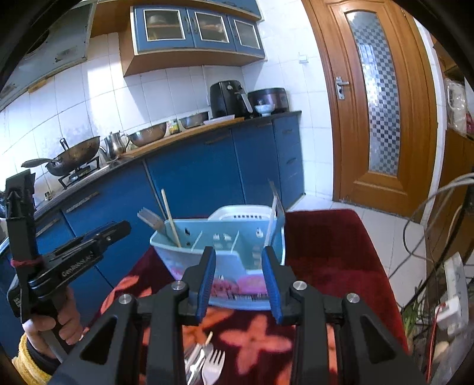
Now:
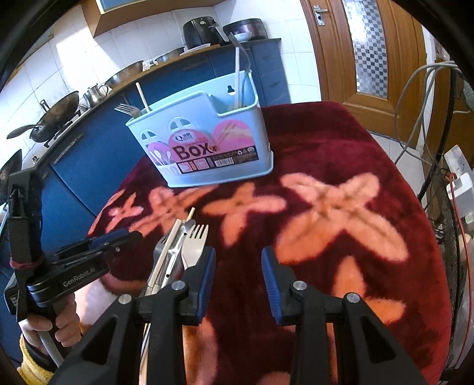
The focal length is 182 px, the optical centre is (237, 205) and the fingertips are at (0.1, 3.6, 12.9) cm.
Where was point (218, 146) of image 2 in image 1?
[241, 289]
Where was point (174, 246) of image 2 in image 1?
[195, 364]
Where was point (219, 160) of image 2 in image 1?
[239, 295]
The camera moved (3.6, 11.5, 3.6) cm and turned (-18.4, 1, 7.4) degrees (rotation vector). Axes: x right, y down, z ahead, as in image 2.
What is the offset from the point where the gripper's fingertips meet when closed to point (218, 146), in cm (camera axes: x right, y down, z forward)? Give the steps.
Match in image 1: (241, 289)
Lens distortion: too large to triangulate
Estimated depth ≈ 22.9 cm
Right of the camera ≈ -2.5 cm
Down from the camera ≈ -7.7 cm
Offset = (right, down, depth) - fingertips = (-2.5, -7.7, 22.9) - (0.1, 3.6, 12.9) = (-2.6, -11.3, 10.0) cm
Would the fingertips close on that exact spot? no
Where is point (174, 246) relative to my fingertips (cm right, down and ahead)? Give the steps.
Match in image 1: (195, 364)
Lens distortion: significant, but it mostly cancels in the depth
Corrected for the turn = (195, 364) rotated by (18.4, -1, -7.4) degrees = (213, 285)
Shift in x = 213 - 174 = 39 px
Pixels from centre = 213 - 237 = -24 px
Depth = (focal length * move right - pixels from centre * move ahead) / shift = (182 * 3.6 - (-24) * 3.6) / 39 = (655.2 - (-86.4)) / 39 = 741.6 / 39 = 19.0 cm
Right of the camera ≈ -7.0 cm
Down from the camera ≈ 4.6 cm
Offset = (right, down, depth) - fingertips = (-7.0, 4.6, 19.0) - (0.1, 3.6, 12.9) = (-7.1, 1.0, 6.1) cm
Would the fingertips close on that exact spot? no
